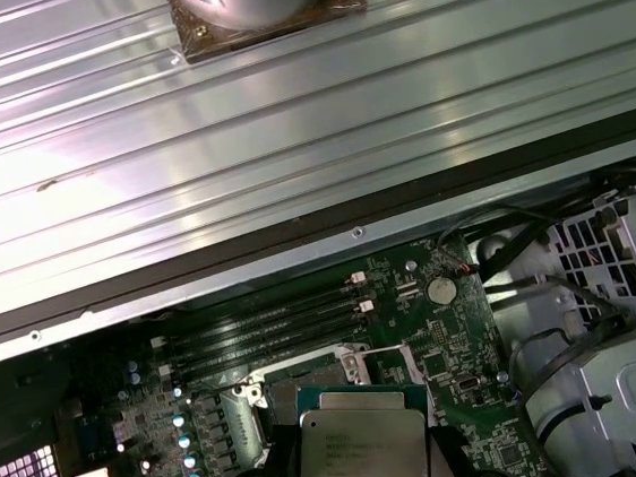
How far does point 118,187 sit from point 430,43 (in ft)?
0.939

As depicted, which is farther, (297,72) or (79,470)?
(297,72)

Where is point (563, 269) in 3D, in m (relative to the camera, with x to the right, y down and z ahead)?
(0.181, 0.023, 0.324)

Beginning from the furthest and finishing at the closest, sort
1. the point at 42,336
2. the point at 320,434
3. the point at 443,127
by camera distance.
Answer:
the point at 443,127, the point at 42,336, the point at 320,434

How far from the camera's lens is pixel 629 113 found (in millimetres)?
182

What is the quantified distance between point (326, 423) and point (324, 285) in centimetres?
17.8

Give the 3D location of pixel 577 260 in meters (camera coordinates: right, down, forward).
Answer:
(0.179, 0.015, 0.302)

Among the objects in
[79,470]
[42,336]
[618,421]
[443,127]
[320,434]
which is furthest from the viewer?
[443,127]

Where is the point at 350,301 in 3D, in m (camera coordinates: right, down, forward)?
(0.023, 0.045, 0.320)

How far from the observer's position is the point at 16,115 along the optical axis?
39.2 cm

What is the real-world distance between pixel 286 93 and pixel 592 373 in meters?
0.297

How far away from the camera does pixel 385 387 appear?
159 millimetres

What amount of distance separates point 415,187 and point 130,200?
0.899 ft

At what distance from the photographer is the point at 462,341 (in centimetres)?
31.5

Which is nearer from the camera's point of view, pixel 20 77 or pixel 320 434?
pixel 320 434

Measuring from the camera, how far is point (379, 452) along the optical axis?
146 millimetres

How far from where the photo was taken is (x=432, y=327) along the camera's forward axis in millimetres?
317

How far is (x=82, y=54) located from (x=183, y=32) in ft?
0.309

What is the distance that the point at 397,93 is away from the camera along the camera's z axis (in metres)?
0.373

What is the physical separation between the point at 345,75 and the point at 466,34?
0.350ft

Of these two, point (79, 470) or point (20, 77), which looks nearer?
point (79, 470)

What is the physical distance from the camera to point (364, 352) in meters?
0.312

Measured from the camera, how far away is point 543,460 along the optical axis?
0.294 m
